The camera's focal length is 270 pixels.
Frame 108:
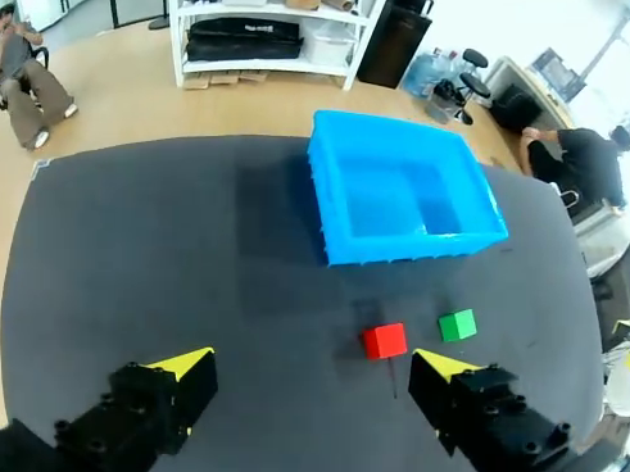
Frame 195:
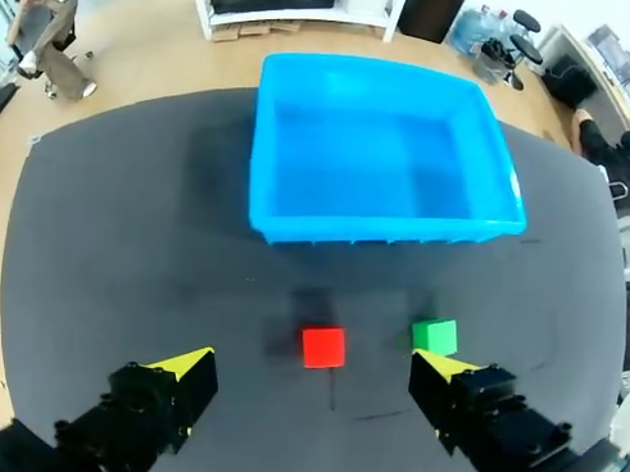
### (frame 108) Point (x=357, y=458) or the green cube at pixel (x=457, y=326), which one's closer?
point (x=357, y=458)

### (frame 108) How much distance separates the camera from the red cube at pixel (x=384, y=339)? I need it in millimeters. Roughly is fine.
229 millimetres

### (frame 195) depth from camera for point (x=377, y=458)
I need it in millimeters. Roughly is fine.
187 millimetres

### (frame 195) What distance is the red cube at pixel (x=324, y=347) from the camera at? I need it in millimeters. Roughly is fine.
187 millimetres

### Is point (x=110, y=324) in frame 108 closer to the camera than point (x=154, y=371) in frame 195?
nope

